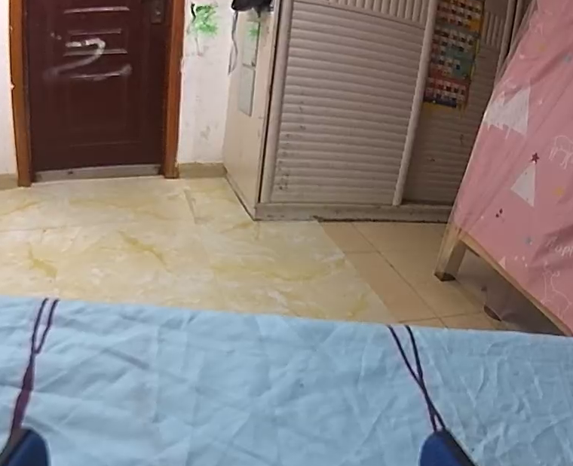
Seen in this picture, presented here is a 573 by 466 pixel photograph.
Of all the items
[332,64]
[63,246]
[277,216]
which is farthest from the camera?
[277,216]

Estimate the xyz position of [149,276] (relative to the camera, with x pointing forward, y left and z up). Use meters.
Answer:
(1.654, 0.501, -0.153)

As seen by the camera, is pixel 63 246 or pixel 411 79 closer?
pixel 63 246

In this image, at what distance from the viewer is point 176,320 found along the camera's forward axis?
0.812ft

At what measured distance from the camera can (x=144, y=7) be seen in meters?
2.162

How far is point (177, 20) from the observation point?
2.212m

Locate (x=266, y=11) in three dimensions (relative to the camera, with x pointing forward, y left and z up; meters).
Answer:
(1.840, 0.061, 0.957)

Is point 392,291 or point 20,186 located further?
point 20,186

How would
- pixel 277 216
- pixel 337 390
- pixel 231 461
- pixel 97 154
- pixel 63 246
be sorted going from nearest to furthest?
1. pixel 231 461
2. pixel 337 390
3. pixel 63 246
4. pixel 277 216
5. pixel 97 154

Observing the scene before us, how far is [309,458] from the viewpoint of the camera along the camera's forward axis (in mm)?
180

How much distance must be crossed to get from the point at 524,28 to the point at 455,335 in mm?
1771

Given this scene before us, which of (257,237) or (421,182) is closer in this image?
(257,237)

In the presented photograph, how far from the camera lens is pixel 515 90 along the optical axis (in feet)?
5.200

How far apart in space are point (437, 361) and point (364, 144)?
2.044 meters

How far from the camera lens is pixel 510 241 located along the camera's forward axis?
1.589 meters

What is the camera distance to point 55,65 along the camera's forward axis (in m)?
2.132

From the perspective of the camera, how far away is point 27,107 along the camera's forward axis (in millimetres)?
2161

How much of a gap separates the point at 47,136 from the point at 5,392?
247.7cm

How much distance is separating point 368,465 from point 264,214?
80.53 inches

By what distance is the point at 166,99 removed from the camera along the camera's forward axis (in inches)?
94.54

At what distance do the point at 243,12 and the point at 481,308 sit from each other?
5.607 ft

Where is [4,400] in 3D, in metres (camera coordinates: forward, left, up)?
(0.173, 0.128, -0.072)

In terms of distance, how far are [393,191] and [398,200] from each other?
0.062 m
